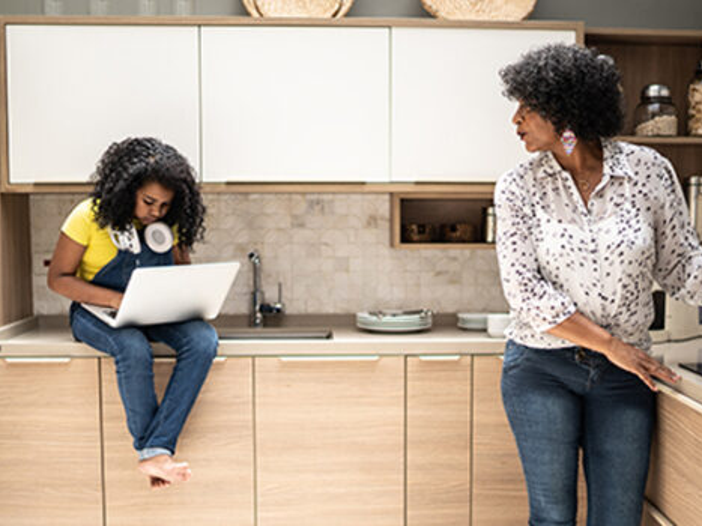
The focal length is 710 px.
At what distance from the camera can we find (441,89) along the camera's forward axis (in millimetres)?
2615

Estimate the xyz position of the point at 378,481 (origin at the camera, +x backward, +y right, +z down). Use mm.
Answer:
(-2487, 94, 764)

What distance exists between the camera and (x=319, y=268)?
117 inches

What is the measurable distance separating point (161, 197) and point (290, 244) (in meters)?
0.81

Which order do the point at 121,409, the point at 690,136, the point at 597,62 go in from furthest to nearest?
1. the point at 690,136
2. the point at 121,409
3. the point at 597,62

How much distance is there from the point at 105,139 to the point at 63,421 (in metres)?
1.00

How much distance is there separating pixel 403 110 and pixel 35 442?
1.75 metres

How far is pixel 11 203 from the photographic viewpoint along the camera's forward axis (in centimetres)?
264

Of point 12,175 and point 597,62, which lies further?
point 12,175

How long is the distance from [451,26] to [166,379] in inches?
63.7

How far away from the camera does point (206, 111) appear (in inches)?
101

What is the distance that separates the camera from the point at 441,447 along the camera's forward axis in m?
2.48

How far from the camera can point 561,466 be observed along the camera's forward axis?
1.72 meters

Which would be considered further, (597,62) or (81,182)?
(81,182)

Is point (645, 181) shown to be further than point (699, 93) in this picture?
No

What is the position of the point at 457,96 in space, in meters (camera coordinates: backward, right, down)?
(-2.62, 0.39, -0.61)

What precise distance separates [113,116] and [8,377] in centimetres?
98

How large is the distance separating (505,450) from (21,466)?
1672 mm

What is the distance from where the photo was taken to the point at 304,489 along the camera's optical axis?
2473 millimetres

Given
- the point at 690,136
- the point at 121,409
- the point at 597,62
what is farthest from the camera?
the point at 690,136

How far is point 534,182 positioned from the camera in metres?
1.74

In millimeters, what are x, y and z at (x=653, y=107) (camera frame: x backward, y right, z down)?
(-2775, 1164, -600)

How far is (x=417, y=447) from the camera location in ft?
8.13
